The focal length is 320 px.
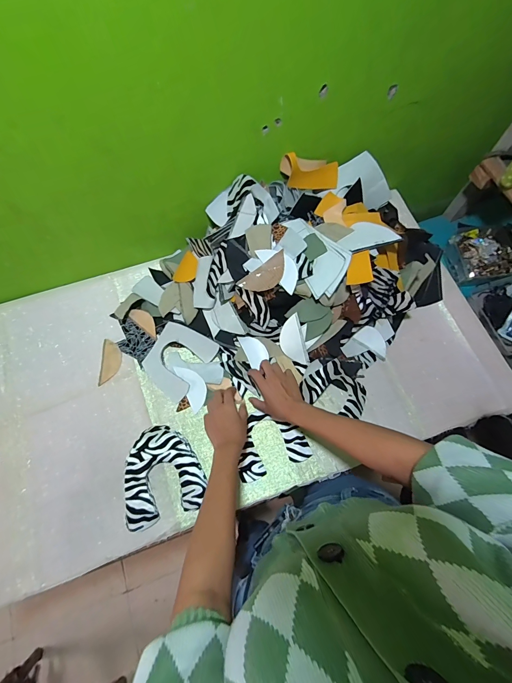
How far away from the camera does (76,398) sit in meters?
0.682

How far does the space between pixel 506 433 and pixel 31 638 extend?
1622 millimetres

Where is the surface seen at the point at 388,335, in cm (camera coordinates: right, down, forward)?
(29.9, -1.3, 71.9)

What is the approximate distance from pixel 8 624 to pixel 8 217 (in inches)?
54.37

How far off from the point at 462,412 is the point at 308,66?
0.706 meters

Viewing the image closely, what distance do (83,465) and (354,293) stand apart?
644mm

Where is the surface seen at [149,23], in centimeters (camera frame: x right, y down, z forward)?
(-13.2, -39.5, 39.5)

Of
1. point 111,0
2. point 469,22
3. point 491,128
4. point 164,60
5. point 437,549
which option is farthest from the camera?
point 491,128

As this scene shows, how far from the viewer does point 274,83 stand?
0.512 metres

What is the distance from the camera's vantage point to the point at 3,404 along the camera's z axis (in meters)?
0.667

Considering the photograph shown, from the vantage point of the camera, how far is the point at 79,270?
732mm

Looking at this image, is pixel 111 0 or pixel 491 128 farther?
pixel 491 128

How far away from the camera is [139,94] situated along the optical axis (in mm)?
465

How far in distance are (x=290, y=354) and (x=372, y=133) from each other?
19.08 inches

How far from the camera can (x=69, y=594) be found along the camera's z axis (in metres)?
1.159

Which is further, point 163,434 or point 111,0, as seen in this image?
point 163,434

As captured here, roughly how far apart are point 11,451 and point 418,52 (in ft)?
3.502

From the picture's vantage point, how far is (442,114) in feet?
2.304

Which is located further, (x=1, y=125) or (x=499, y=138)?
(x=499, y=138)

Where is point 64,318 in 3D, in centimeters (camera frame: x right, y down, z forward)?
(-44.3, -5.4, 73.6)

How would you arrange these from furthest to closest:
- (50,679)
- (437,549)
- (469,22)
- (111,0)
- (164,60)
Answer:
1. (50,679)
2. (469,22)
3. (164,60)
4. (111,0)
5. (437,549)

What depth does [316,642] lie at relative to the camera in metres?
0.207

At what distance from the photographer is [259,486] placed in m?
0.617
